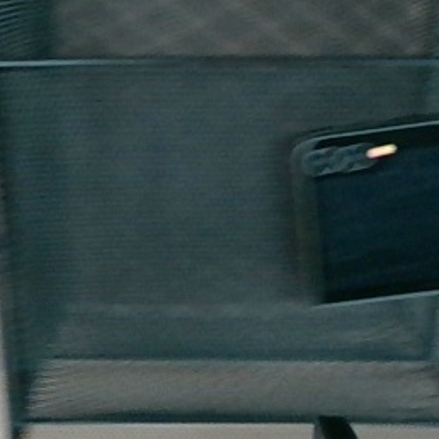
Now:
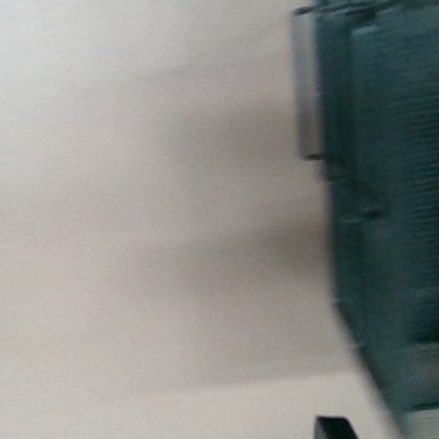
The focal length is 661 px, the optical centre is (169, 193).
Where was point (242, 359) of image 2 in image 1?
out of view
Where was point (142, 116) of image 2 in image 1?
out of view
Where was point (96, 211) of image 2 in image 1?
out of view
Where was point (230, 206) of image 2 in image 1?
out of view
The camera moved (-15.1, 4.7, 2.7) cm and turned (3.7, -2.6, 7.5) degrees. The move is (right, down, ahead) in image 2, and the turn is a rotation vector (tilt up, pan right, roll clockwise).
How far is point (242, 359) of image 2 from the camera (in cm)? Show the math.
Match in image 1: out of view, so can't triangulate
Depth ≈ 44.7 cm
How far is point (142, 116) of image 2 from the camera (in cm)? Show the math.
Match in image 1: out of view, so can't triangulate
Depth ≈ 40.6 cm
